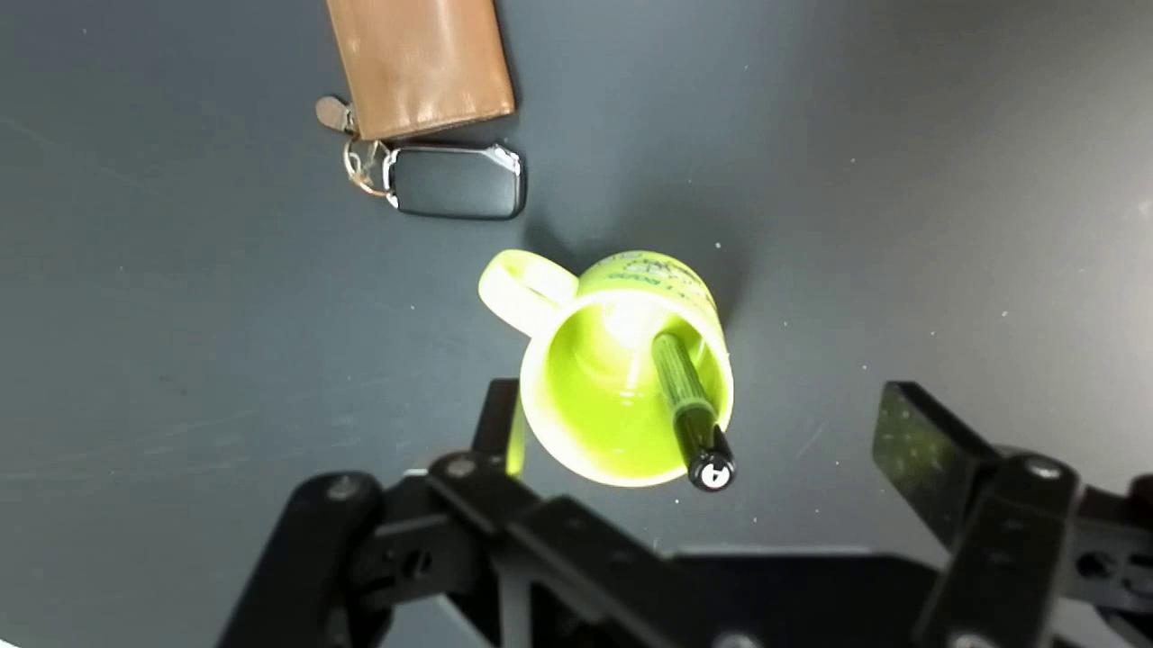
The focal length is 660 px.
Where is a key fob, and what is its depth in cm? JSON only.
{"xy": [446, 181], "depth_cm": 33.9}
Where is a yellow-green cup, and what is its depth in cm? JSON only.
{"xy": [618, 421], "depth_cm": 33.3}
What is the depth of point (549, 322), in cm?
27.2
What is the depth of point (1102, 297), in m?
0.320
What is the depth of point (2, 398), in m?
0.436
